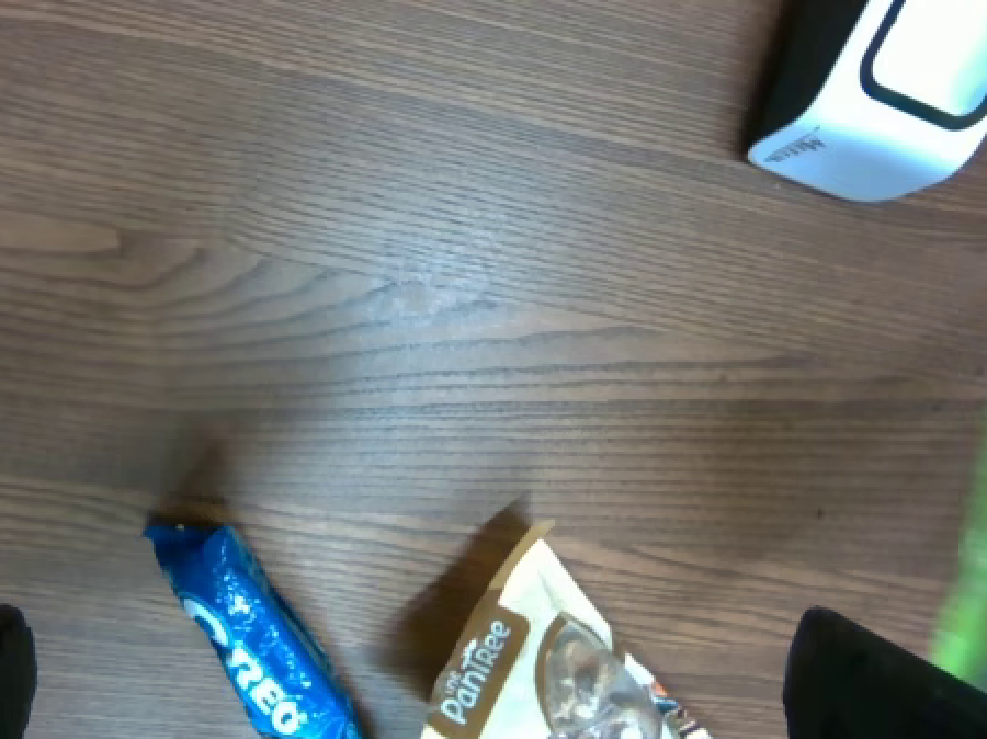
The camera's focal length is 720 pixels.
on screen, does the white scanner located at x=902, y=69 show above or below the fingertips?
above

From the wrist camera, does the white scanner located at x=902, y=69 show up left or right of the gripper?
right

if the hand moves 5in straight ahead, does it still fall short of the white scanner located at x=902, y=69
yes

